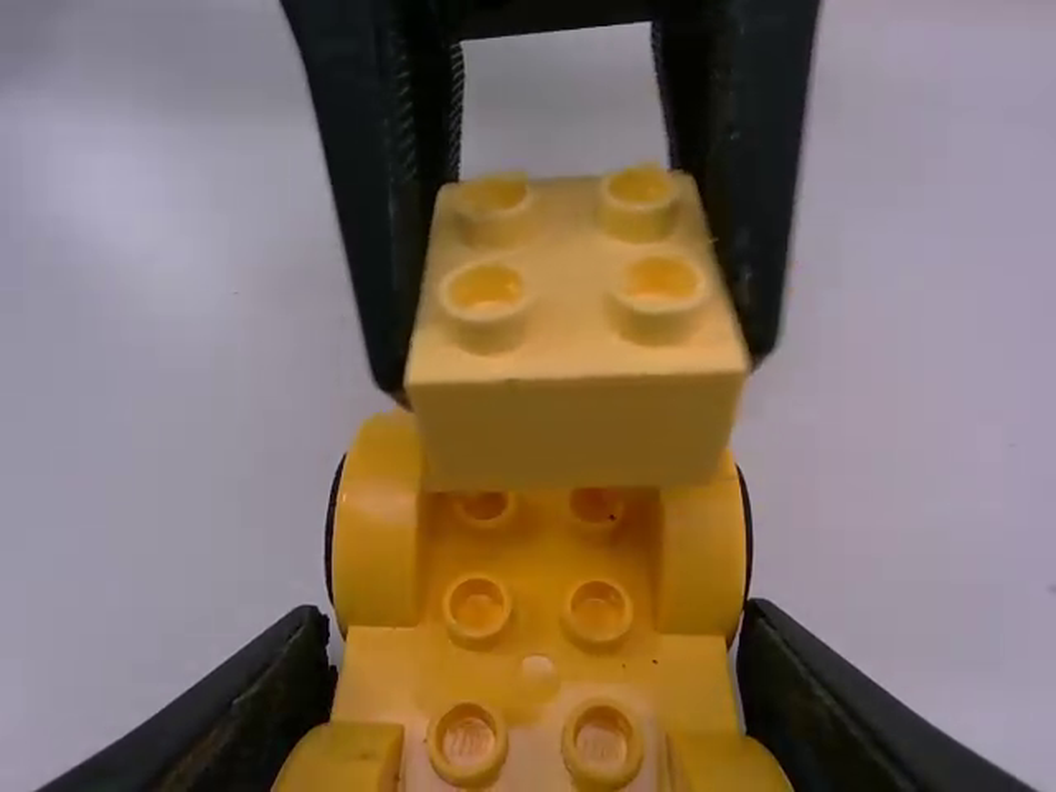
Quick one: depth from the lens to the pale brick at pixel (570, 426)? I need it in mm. 67
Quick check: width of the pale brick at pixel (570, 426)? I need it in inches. 1.3
